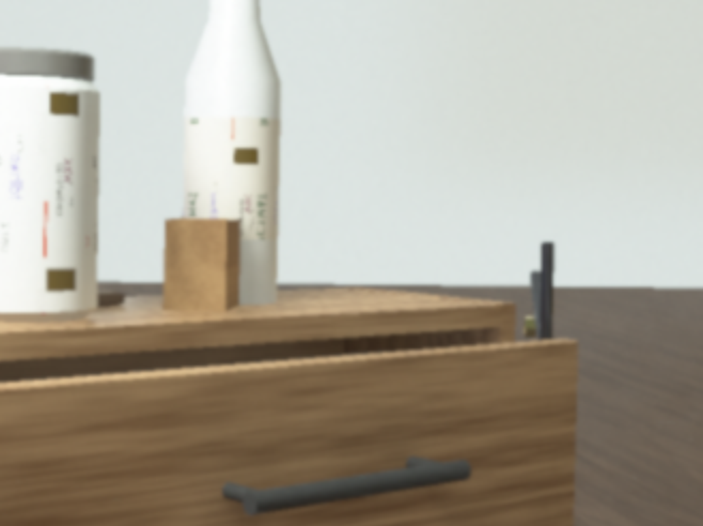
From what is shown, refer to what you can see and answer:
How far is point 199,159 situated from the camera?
0.916 metres

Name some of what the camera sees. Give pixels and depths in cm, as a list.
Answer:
- block [201,264]: 86.5 cm
- jar [26,184]: 76.5 cm
- bottle [236,116]: 90.8 cm

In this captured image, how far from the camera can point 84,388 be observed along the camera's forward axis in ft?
2.222

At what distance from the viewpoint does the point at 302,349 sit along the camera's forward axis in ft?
3.452

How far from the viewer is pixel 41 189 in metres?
0.768

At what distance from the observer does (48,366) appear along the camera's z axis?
3.008ft

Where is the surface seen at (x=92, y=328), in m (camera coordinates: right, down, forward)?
(-0.132, 0.033, 0.761)

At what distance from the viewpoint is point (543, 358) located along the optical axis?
0.887 m

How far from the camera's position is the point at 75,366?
930mm

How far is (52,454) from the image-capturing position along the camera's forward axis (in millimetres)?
668
